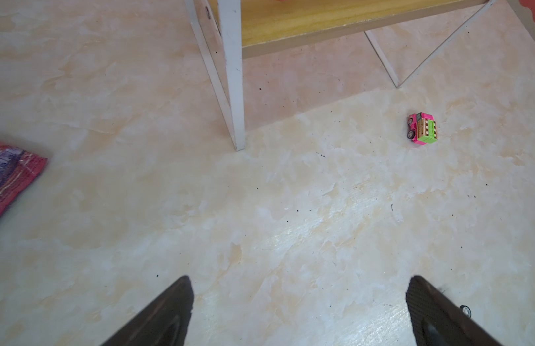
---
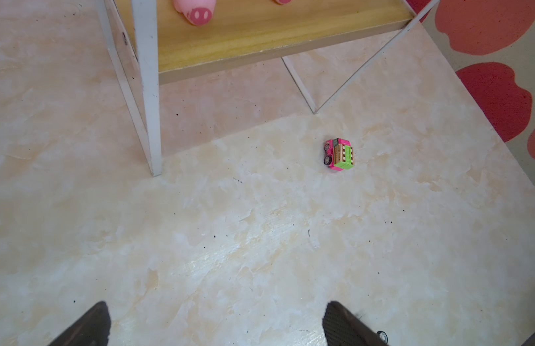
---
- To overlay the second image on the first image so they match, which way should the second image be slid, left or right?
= right
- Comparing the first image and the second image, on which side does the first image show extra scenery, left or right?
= left
